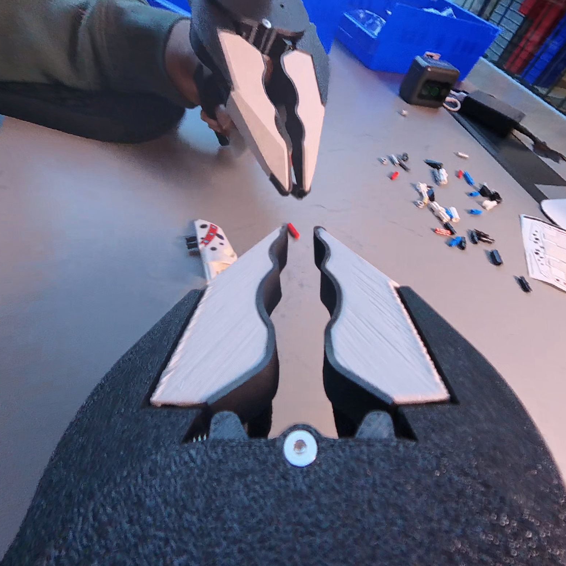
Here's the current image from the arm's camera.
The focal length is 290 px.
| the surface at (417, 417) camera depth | 6.1 cm |
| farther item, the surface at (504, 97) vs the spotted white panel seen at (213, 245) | the surface at (504, 97) |
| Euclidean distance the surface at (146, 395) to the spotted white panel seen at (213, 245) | 14.9 cm |
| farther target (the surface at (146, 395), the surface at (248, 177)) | the surface at (248, 177) |
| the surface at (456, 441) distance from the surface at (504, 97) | 431.8 cm |
